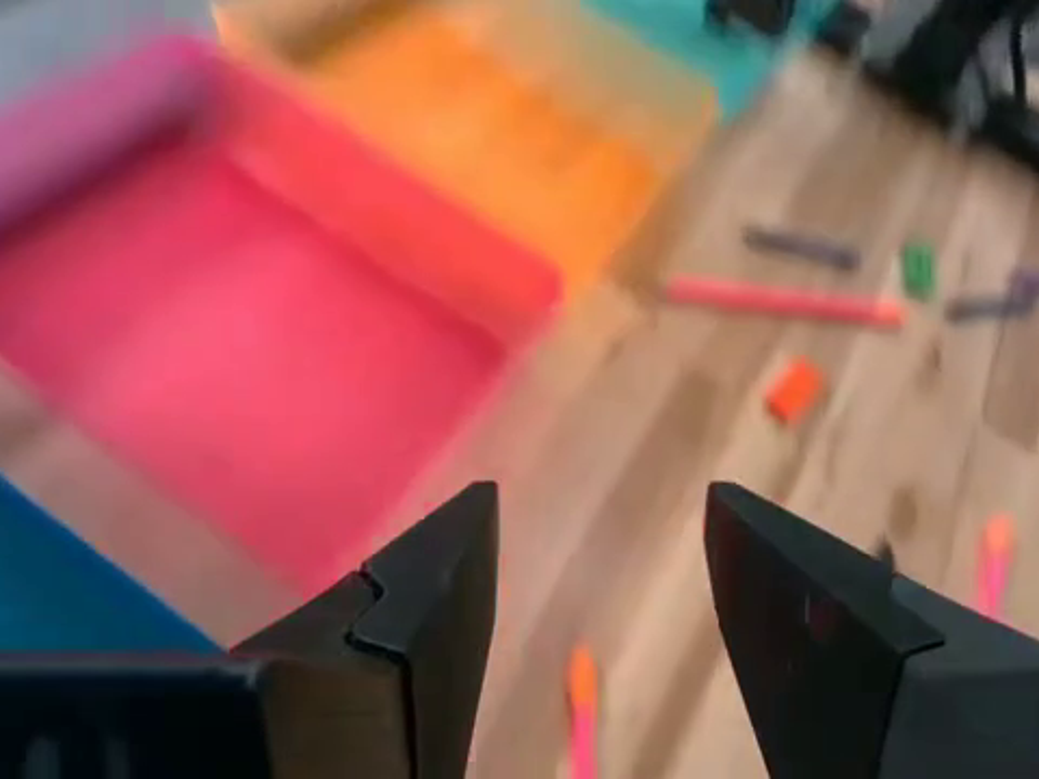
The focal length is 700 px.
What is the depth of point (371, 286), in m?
0.39
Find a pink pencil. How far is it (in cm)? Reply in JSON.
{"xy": [778, 301], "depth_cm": 45.5}
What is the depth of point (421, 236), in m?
0.38
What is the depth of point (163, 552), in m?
0.30
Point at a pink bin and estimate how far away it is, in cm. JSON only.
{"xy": [250, 304], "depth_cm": 36.5}
